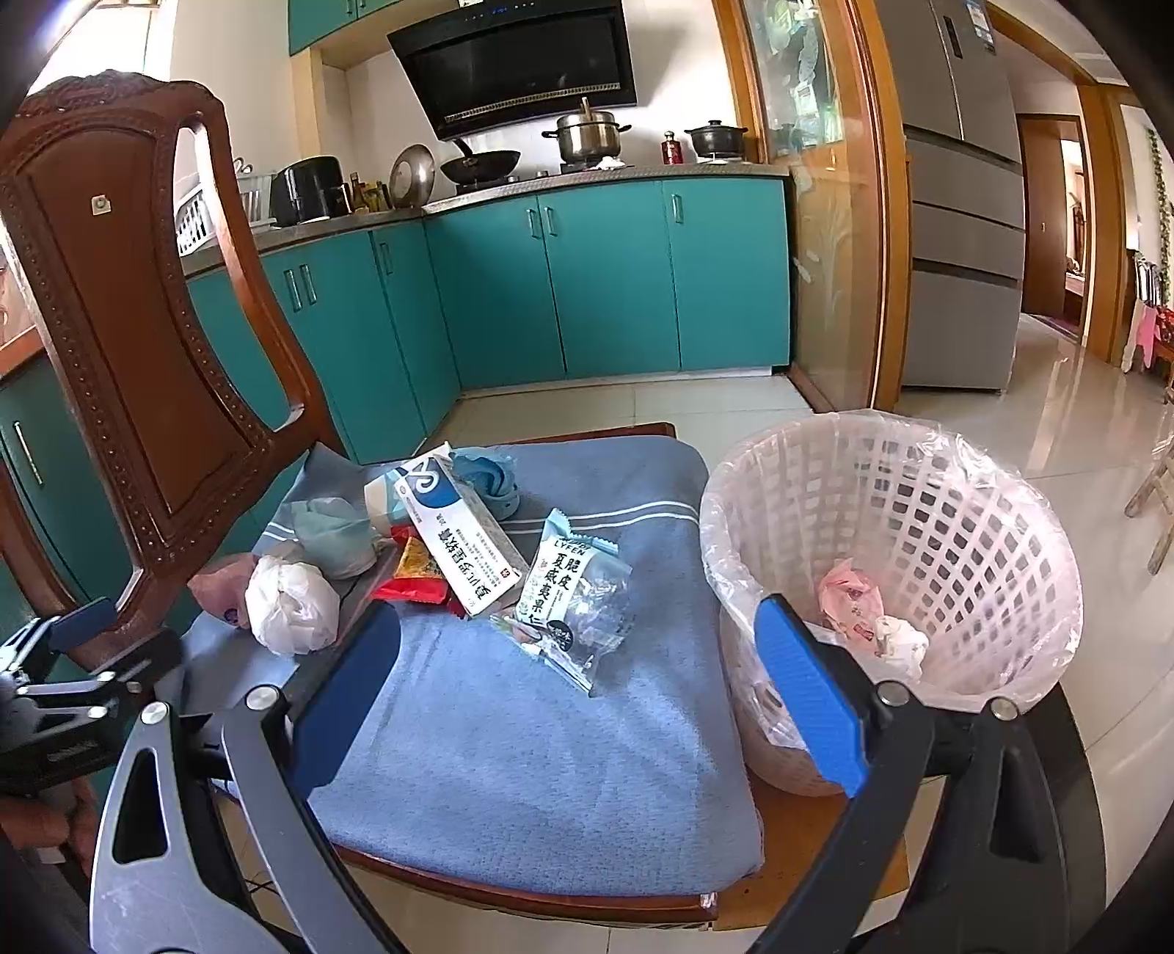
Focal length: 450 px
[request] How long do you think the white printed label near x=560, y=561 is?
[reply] 49 mm
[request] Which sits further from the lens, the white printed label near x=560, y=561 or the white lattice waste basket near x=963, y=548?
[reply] the white lattice waste basket
